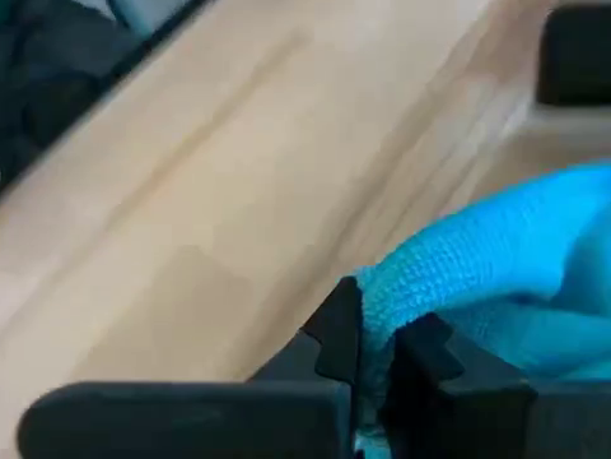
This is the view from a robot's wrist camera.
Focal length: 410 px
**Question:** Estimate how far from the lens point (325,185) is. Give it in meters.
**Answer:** 0.187 m

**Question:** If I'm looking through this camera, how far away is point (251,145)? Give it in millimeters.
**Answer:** 208 mm

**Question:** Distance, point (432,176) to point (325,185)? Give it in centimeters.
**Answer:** 4.7 cm

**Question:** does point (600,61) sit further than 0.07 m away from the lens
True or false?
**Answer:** True

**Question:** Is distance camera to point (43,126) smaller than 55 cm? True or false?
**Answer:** True

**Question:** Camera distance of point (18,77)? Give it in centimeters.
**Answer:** 24.7 cm

